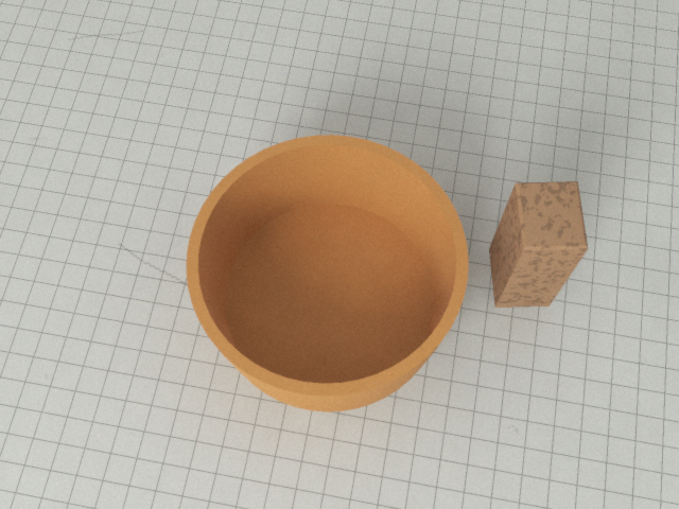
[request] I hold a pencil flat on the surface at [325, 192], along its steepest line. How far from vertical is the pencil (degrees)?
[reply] 6
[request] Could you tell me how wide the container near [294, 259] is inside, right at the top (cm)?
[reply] 7.9
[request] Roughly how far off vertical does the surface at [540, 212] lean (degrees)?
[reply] 90
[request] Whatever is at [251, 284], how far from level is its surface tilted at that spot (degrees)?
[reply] 0
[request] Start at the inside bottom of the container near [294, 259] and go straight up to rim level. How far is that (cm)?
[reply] 3.6
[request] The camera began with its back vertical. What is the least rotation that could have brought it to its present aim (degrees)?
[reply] 67
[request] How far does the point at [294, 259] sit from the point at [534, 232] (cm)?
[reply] 8.9
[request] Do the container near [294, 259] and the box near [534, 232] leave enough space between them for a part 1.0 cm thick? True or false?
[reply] true
